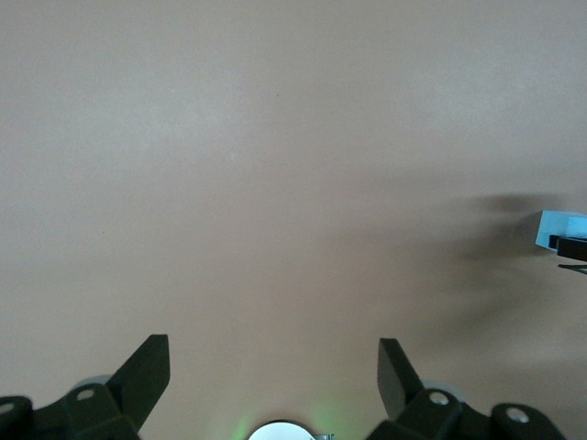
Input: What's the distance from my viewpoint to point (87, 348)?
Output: About 66.5 cm.
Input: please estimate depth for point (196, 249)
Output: About 62.4 cm.
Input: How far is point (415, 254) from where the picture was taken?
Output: About 62.9 cm.
